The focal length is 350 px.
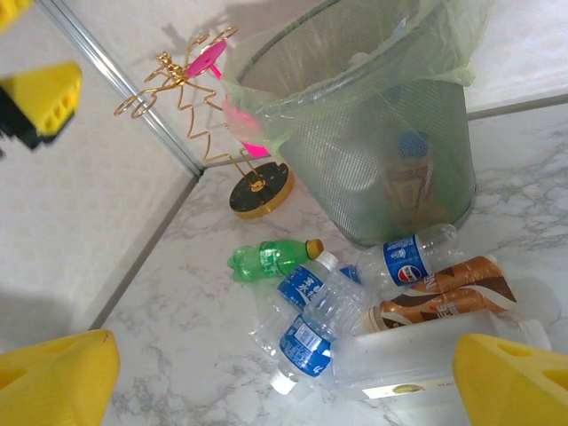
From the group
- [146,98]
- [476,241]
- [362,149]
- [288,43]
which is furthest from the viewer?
[146,98]

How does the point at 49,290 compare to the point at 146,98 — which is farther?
the point at 146,98

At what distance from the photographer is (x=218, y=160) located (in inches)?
38.80

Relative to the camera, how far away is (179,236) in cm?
82.9

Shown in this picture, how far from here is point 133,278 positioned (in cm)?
83.8

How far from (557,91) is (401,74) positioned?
0.411 m

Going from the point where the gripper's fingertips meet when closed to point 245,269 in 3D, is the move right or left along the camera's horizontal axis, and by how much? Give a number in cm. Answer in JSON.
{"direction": "left", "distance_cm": 6.2}

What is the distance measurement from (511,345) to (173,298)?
67.3cm

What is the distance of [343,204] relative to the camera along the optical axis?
0.436 m

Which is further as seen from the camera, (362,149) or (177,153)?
(177,153)

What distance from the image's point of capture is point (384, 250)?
440mm

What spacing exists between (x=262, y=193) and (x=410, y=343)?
1.492 ft

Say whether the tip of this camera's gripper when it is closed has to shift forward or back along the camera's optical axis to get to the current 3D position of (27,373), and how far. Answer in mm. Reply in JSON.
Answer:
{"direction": "back", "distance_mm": 25}

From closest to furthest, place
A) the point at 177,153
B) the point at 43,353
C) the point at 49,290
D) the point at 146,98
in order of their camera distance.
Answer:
the point at 43,353 < the point at 49,290 < the point at 146,98 < the point at 177,153

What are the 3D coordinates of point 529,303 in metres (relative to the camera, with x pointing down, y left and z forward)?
(0.093, -0.263, 0.371)

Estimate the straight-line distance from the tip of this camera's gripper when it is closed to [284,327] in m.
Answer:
0.407

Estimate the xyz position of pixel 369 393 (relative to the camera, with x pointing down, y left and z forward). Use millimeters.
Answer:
(185, -90, 362)

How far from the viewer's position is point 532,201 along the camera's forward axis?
0.444 meters

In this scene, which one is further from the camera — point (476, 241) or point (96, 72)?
point (96, 72)

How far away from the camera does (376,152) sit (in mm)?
358

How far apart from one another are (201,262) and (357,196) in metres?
0.412

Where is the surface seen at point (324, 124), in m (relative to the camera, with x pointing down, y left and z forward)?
(-0.088, -0.039, 0.337)

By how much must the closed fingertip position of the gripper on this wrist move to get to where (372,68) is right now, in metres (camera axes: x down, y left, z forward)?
(-0.157, -0.072, 0.192)

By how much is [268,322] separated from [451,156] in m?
0.338

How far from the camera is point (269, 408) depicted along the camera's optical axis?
1.442ft

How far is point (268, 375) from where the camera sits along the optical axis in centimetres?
47.1

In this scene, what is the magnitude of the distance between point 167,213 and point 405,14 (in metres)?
0.766
